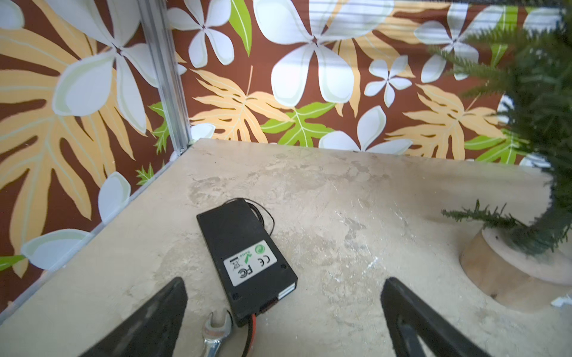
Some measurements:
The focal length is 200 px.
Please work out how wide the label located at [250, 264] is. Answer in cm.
2.8 centimeters
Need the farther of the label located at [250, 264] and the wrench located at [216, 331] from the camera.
the label
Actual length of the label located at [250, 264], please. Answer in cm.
4.9 centimeters
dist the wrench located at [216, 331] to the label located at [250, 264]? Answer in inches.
2.4 inches
